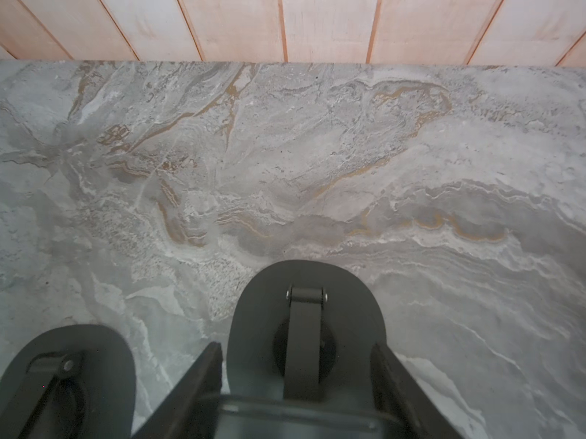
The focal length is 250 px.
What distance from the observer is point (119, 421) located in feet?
0.423

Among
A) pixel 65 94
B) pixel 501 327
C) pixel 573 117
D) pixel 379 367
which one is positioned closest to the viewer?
pixel 379 367

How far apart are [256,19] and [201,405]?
0.734 feet

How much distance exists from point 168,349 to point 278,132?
0.470 feet

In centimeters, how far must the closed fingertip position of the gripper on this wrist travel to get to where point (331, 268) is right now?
5.6

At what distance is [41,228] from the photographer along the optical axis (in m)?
0.169

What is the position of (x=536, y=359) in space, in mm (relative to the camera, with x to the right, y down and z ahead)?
(119, 64, 120)

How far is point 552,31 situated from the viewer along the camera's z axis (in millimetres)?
166

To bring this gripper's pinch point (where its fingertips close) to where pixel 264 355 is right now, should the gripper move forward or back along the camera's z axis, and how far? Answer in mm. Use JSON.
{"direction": "forward", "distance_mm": 36}

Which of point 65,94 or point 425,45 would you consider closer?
point 425,45

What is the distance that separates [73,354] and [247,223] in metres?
0.113

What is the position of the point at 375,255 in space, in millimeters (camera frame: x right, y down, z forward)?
(48, 20, 143)

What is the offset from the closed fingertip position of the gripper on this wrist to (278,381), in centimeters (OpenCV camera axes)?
(-0.7, 2.9, 3.1)

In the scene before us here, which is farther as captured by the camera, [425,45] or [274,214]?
[425,45]

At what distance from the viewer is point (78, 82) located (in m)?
0.210

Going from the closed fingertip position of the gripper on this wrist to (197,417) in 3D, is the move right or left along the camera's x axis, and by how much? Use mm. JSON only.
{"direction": "left", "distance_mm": 26}

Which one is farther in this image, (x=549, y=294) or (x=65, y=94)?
(x=65, y=94)

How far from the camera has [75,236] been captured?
0.165m

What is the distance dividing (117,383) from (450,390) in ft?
0.564

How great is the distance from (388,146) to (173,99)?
16.6 cm

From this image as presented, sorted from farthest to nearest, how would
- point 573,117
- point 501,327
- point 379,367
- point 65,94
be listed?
point 65,94 > point 573,117 > point 501,327 > point 379,367

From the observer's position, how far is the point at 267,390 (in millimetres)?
126

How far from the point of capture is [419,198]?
15.0cm

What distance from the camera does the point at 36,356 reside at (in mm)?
140

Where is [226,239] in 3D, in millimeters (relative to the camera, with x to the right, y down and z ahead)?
(-42, 12, 154)

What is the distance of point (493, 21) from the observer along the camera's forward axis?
165 millimetres

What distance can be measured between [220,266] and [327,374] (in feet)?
0.264
